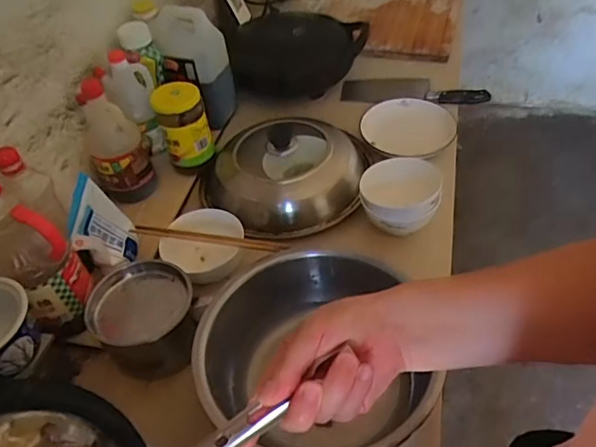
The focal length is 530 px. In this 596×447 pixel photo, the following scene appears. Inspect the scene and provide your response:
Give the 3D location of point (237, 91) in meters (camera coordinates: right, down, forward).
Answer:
(-0.123, -0.267, 1.070)

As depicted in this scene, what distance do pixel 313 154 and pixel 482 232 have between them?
3.486 ft

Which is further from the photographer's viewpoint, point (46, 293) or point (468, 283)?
point (46, 293)

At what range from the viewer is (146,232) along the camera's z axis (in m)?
0.82

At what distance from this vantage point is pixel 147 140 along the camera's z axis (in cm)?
94.6

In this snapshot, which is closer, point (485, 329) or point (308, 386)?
point (308, 386)

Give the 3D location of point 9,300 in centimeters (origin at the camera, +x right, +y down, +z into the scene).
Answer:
(-34.9, 9.3, 64.7)

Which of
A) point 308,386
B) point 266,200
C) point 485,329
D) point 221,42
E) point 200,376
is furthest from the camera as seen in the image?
point 221,42

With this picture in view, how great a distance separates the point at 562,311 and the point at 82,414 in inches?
16.11

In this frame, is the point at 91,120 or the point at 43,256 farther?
the point at 91,120

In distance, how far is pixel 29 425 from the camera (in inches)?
18.88

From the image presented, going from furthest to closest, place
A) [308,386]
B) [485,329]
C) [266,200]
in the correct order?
[266,200], [485,329], [308,386]

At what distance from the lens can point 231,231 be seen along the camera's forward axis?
0.84 metres

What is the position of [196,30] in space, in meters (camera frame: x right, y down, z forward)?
(-0.185, -0.351, 0.967)

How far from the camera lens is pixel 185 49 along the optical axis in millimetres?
980

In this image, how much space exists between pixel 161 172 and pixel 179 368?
40.2 cm

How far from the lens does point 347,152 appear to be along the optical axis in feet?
3.08

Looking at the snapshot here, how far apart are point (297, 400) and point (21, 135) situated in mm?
621

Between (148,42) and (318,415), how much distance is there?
2.628ft

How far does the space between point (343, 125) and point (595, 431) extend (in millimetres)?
955

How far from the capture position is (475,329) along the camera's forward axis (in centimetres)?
36.9

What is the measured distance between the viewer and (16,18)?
735 millimetres

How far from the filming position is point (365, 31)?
1.14 m
